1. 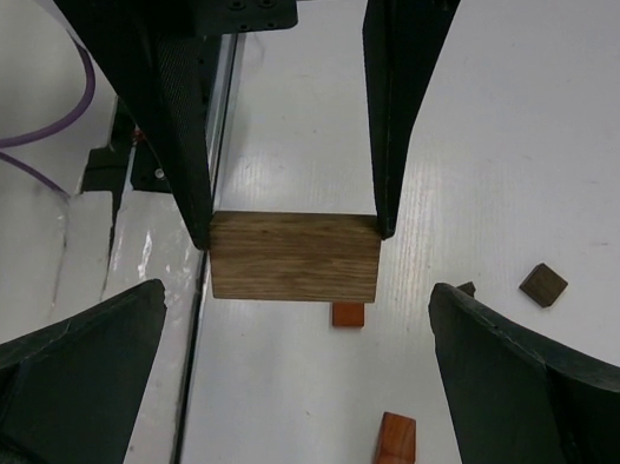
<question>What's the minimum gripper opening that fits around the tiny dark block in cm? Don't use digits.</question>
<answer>three centimetres</answer>
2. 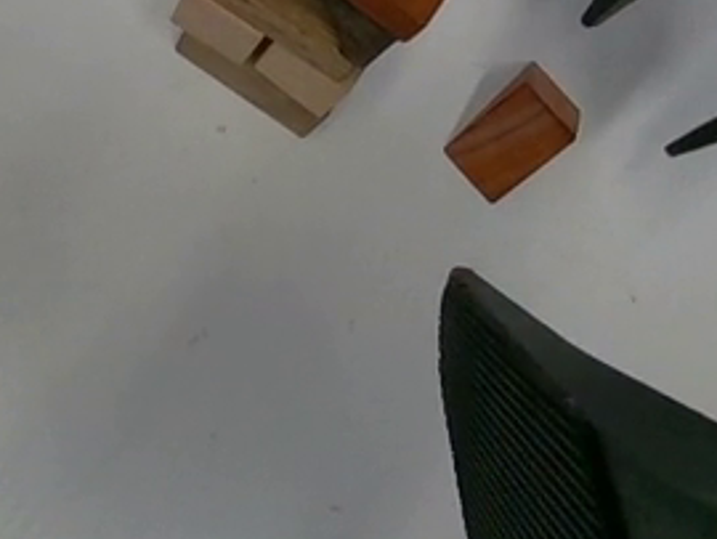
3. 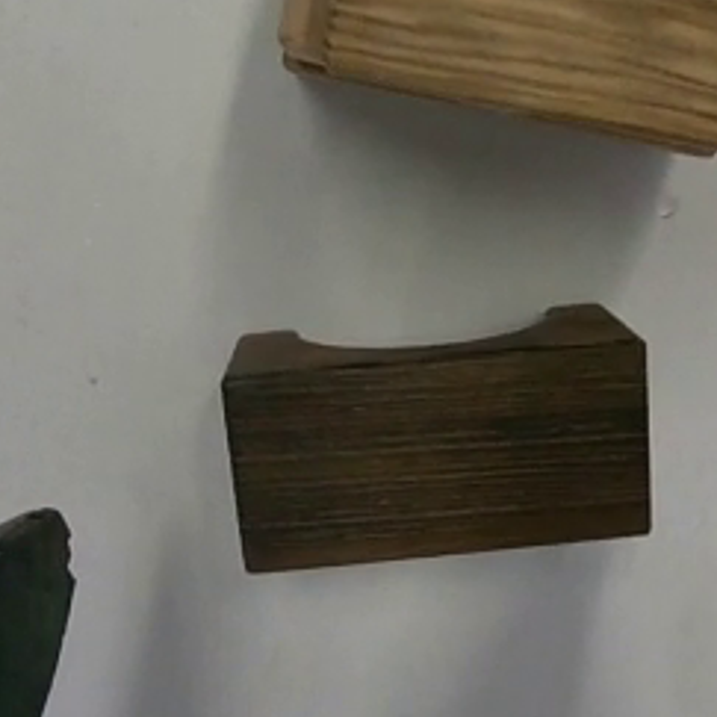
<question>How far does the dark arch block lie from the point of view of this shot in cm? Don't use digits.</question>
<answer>sixteen centimetres</answer>
